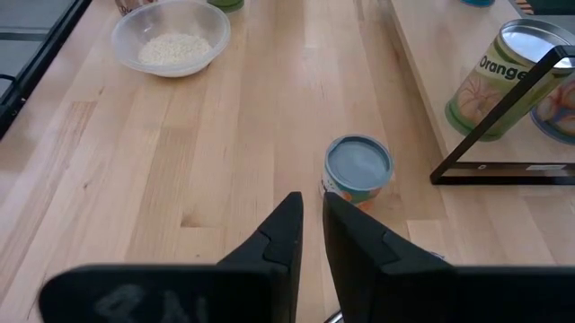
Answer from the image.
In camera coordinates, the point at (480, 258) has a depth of 11.4 inches.
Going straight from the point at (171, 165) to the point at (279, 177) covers 4.9 inches.
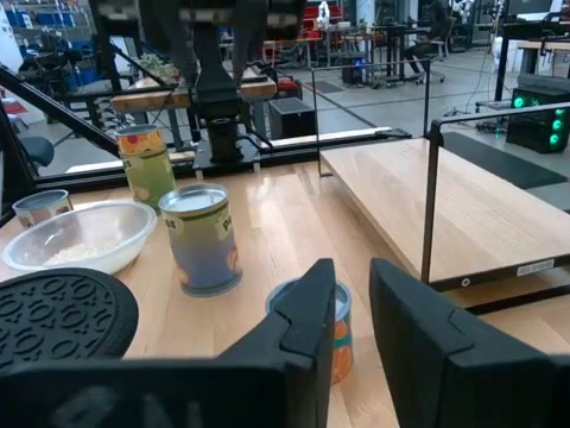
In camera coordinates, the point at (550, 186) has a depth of 88.3 inches.
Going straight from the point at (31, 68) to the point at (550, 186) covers 122.9 inches.
